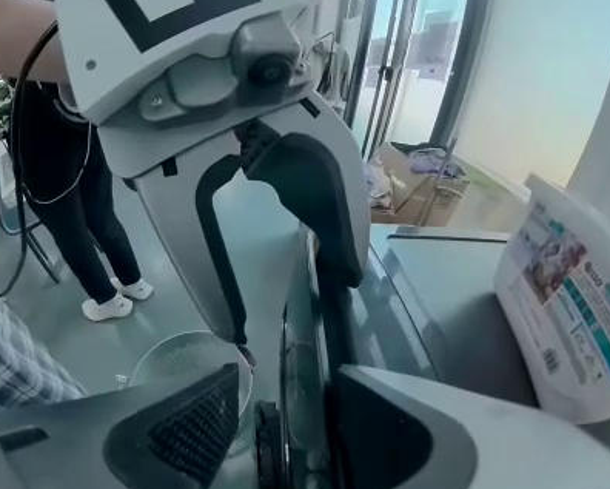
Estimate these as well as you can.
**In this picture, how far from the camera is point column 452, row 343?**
12.6 cm.

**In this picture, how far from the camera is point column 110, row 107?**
8.2 cm.

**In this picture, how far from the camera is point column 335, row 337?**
12.4 cm.

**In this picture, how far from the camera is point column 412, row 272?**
17.6 cm.

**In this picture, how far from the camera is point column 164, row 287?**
108.3 cm.

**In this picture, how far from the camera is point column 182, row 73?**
9.0 cm.

